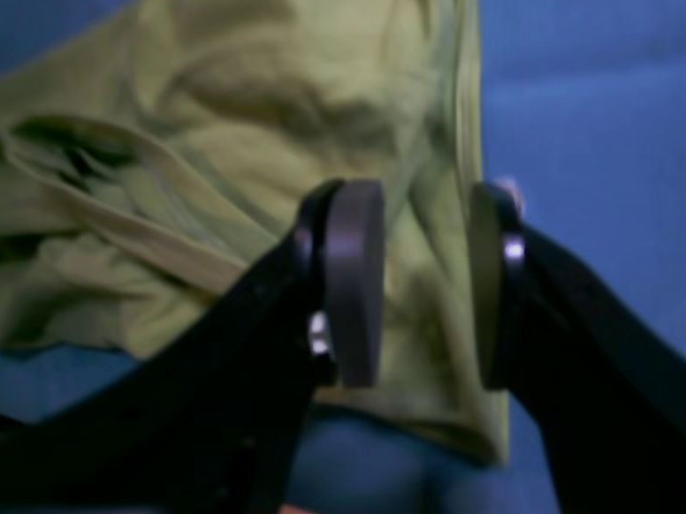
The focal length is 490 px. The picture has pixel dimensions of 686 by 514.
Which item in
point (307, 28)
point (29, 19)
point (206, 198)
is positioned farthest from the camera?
point (29, 19)

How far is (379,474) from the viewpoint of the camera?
0.19m

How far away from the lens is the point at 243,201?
0.19 meters

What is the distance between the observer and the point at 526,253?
86 mm

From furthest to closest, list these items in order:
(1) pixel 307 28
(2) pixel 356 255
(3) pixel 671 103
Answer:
1. (1) pixel 307 28
2. (3) pixel 671 103
3. (2) pixel 356 255

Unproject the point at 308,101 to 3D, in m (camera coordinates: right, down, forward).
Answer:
(-0.011, -0.051, 0.161)

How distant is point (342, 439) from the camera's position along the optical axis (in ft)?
0.64

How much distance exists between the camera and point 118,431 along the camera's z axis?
0.06 metres

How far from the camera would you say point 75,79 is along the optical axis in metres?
0.28

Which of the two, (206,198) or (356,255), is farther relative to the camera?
(206,198)

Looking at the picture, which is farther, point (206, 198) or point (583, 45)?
point (206, 198)

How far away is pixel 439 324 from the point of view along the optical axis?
0.546 ft

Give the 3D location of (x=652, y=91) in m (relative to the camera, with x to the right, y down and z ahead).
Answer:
(0.092, -0.050, 0.130)

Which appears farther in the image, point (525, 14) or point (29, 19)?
point (29, 19)

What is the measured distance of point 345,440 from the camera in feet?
0.64

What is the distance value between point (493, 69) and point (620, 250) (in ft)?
0.24

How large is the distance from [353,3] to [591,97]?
0.277 feet

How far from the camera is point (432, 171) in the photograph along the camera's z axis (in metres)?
0.17

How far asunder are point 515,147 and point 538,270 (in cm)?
8.5

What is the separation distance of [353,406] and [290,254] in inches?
4.54

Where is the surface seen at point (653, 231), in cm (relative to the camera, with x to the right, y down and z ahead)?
(9.2, -0.7, 13.1)

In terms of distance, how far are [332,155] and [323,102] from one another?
21 mm

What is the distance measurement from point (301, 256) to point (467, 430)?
0.351ft
